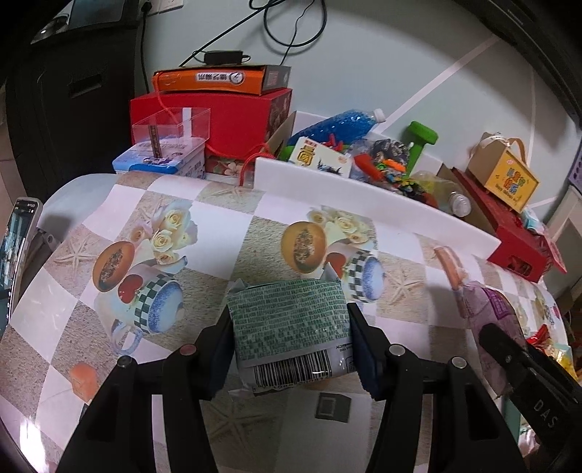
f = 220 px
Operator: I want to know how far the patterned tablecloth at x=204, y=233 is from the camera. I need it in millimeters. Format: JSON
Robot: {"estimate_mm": 188}
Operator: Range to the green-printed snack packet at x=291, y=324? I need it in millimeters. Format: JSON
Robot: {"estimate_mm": 96}
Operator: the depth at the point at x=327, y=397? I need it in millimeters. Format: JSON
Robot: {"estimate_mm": 125}
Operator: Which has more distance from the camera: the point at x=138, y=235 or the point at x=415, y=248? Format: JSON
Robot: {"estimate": "point at x=415, y=248"}
